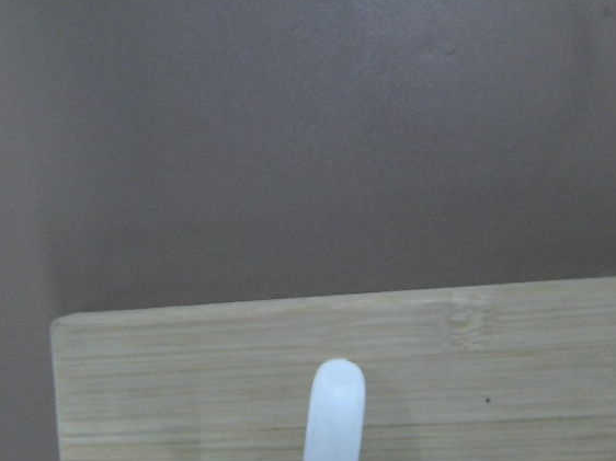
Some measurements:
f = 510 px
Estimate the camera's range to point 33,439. I'd estimate 7.7 inches.
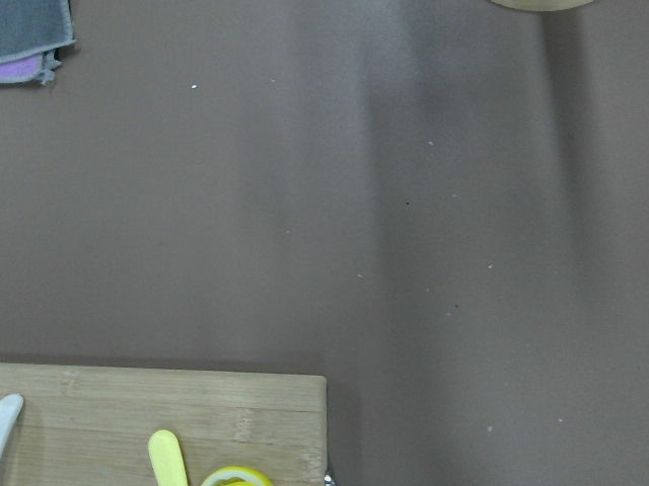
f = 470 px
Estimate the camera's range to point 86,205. I'd estimate 14.5 inches.
